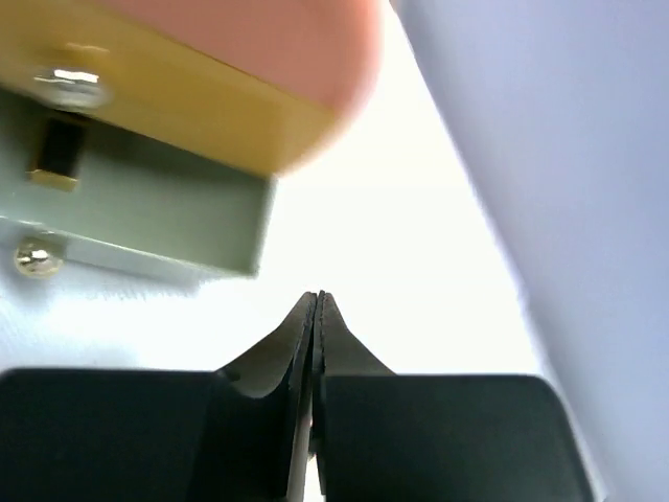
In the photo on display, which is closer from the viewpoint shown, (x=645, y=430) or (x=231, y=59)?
(x=231, y=59)

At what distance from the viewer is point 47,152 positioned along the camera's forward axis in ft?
0.784

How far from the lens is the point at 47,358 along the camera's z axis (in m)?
0.253

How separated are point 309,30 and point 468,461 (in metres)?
0.146

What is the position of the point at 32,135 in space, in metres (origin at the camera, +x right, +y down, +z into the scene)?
(-0.184, -0.074, 0.247)

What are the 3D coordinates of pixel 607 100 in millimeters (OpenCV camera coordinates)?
(243, -139, 361)

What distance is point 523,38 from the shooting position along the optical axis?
393mm

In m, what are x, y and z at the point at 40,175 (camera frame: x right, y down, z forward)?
(-0.175, -0.049, 0.240)

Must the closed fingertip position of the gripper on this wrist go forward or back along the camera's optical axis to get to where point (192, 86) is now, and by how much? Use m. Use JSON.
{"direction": "forward", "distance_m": 0.020}

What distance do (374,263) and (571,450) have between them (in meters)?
0.354

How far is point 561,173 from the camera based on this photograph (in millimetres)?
415

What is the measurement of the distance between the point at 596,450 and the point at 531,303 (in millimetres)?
207

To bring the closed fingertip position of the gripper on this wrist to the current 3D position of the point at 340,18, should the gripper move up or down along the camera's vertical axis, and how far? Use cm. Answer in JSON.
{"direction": "up", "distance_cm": 9.6}

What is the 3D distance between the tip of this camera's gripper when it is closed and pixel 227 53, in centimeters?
9.8

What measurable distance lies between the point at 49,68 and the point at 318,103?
105mm

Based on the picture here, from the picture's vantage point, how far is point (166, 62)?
157 mm

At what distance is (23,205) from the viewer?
248mm

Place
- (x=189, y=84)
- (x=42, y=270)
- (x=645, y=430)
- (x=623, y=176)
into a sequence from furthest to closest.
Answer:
1. (x=645, y=430)
2. (x=623, y=176)
3. (x=42, y=270)
4. (x=189, y=84)

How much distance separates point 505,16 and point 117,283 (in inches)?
16.67

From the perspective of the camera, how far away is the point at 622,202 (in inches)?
15.11

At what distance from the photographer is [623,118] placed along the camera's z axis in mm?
357

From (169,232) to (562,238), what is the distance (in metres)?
0.403

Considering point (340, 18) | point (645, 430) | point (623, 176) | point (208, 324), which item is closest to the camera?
point (340, 18)

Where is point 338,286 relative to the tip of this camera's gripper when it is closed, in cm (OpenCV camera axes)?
(0.9, 0.9, 21.3)

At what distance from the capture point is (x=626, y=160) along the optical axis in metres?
0.368

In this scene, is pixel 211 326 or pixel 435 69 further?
pixel 435 69

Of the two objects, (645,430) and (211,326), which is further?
(645,430)
